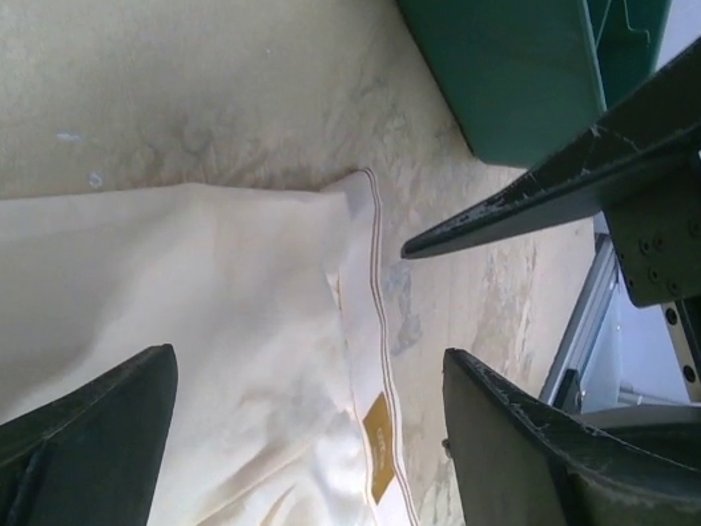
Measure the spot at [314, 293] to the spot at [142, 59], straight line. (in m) About 0.116 m.
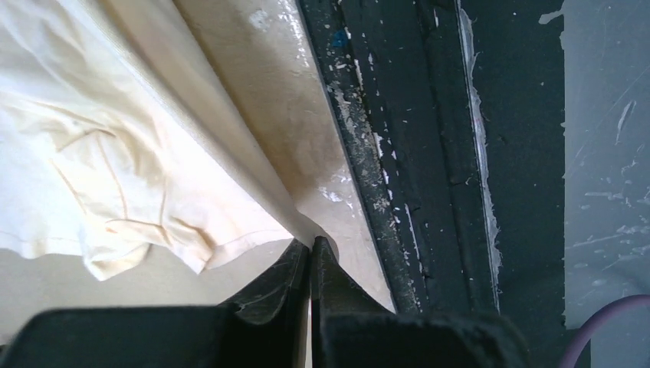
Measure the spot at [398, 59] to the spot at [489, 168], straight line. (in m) About 0.089 m.
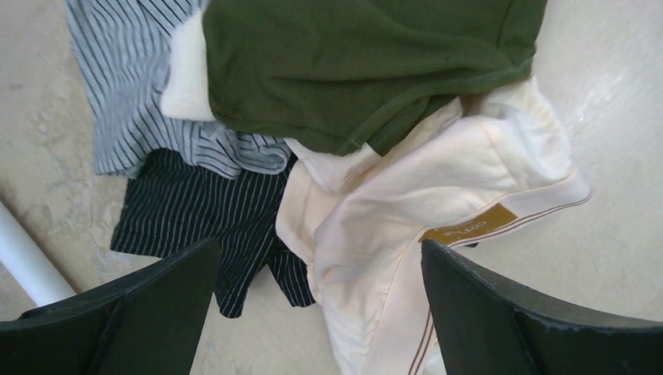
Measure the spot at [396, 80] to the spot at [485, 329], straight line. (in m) About 0.139 m.
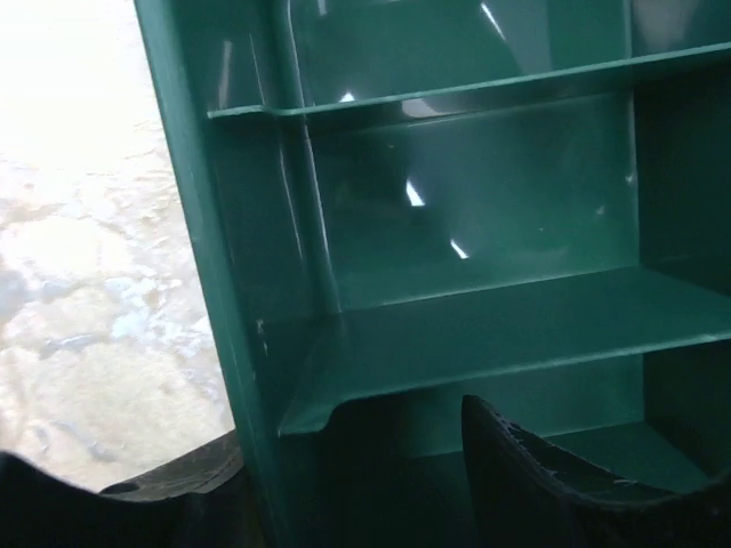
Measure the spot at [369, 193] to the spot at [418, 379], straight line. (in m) About 0.072 m.
